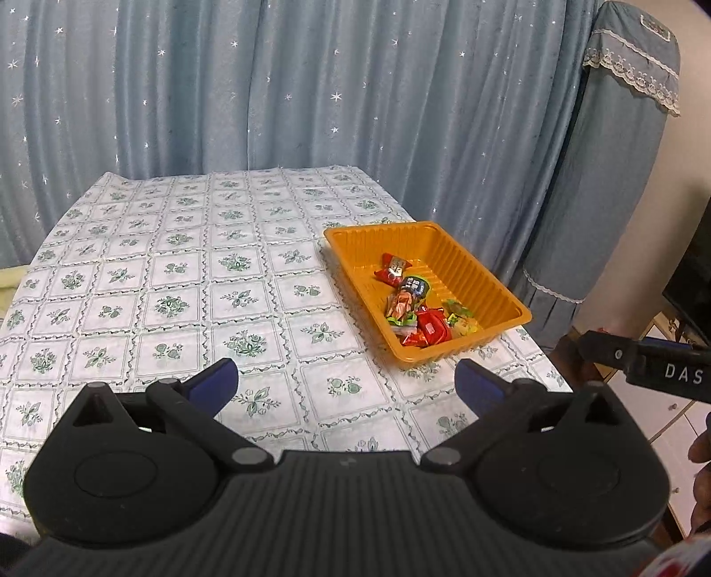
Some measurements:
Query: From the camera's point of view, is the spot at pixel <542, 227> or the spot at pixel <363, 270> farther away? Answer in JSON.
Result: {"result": "spot at pixel <542, 227>"}
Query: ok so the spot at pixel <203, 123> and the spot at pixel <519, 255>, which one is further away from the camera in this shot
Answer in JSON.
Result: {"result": "spot at pixel <519, 255>"}
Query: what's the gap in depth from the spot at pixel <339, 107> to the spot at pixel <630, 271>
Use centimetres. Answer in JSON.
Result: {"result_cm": 27.7}
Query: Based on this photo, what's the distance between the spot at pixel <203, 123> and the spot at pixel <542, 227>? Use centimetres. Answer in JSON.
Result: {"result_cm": 134.6}
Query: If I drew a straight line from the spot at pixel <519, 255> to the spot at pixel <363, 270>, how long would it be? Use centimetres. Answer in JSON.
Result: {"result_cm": 117.3}
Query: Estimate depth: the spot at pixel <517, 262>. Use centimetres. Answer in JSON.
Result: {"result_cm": 143.9}
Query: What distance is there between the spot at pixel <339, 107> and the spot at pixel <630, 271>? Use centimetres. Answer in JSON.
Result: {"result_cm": 146.1}
